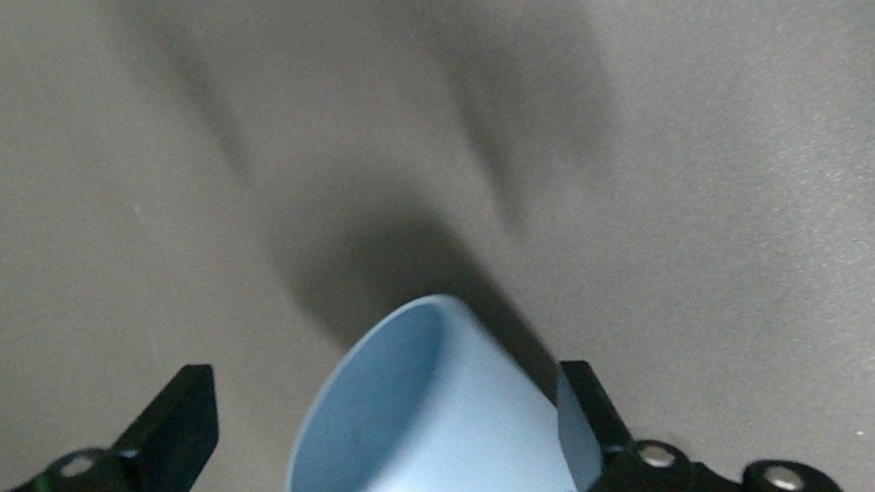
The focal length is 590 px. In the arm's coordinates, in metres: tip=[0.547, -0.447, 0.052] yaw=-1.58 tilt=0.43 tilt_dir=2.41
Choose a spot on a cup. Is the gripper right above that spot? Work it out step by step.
Cup: at (426, 439)
Going straight down, the gripper lands at: (422, 332)
Offset right in the image ≈ 0.014 m
Offset up in the image ≈ 0.001 m
Image right, in the arm's axes = (cos(yaw), sin(yaw)) = (cos(-1.58), sin(-1.58)) = (-0.009, -1.000)
Image up, in the arm's axes = (-sin(yaw), cos(yaw)) = (1.000, -0.009)
Move = offset right × image right + offset up × image up = 0.014 × (-0.009, -1.000) + 0.001 × (1.000, -0.009) = (0.001, -0.014) m
New position = tip + move = (0.547, -0.447) + (0.001, -0.014) = (0.548, -0.461) m
Distance to move = √(0.001² + (-0.014)²) = 0.014 m
Lined up (within 0.02 m)? 0.014 < 0.02, so yes
